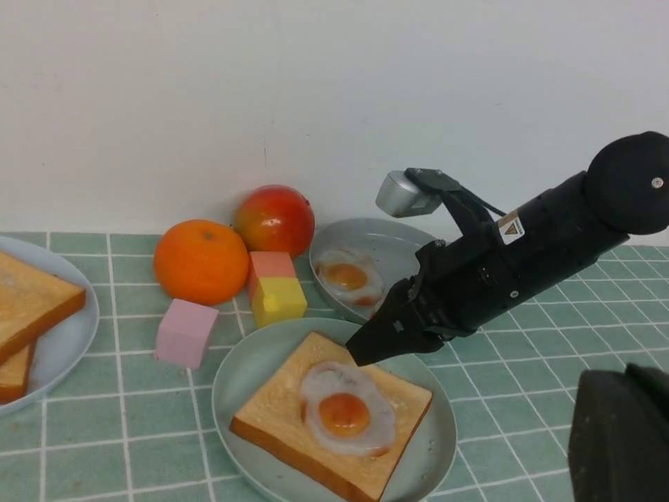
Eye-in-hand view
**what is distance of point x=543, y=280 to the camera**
15.1 inches

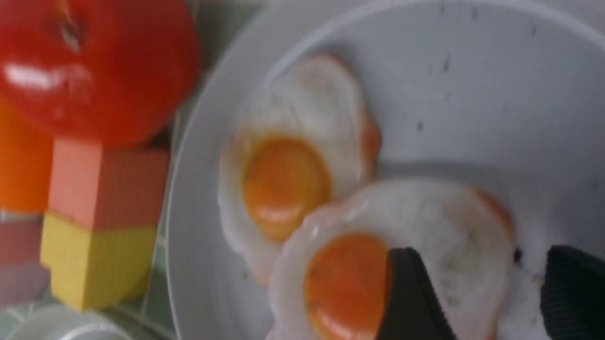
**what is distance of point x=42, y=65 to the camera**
5.5 inches

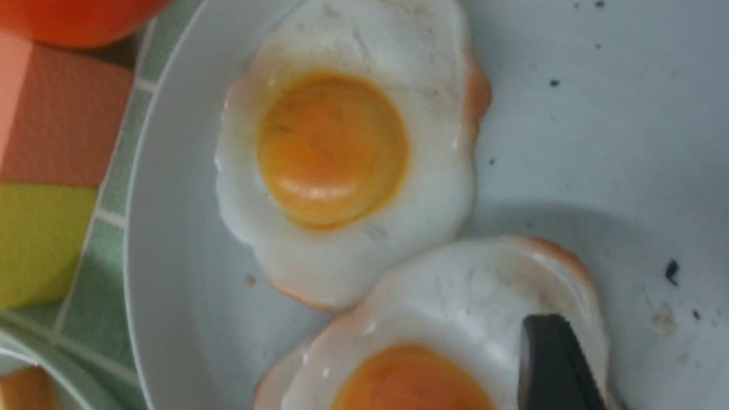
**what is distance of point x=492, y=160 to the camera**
6.1 inches

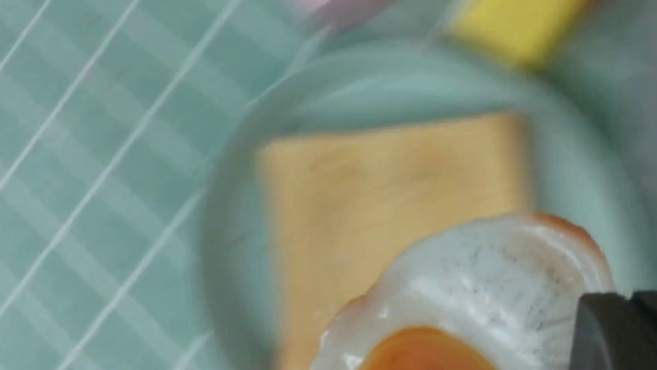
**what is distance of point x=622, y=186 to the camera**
9.7 inches

